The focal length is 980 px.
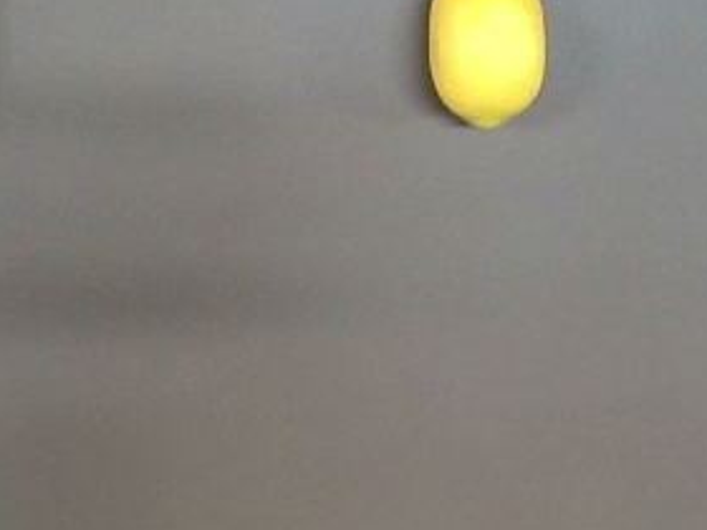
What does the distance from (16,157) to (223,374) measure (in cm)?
17.5

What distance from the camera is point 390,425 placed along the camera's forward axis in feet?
1.989

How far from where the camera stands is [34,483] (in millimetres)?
618

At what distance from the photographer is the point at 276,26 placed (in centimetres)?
54.3

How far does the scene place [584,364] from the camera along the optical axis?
0.596 metres

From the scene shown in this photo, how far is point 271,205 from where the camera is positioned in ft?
1.870

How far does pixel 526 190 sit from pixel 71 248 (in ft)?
0.878

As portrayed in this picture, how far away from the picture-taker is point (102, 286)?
583 millimetres

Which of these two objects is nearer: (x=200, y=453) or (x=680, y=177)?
(x=680, y=177)

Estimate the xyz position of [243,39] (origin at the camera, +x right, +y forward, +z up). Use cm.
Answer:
(-6.1, 54.5, 12.4)

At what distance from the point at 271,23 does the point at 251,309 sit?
0.543 feet

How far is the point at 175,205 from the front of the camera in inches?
22.43

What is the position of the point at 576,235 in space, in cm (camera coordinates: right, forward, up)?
(13.1, 57.4, 1.7)

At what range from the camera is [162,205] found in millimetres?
570

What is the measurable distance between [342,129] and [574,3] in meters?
0.145

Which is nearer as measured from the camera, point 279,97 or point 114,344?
point 279,97

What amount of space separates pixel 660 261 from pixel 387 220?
164 millimetres

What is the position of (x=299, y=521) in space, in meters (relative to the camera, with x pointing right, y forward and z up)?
(-0.035, 0.624, -0.165)

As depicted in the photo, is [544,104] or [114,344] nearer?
[544,104]

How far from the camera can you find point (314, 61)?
54.8 cm

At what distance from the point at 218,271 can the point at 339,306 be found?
2.94 inches
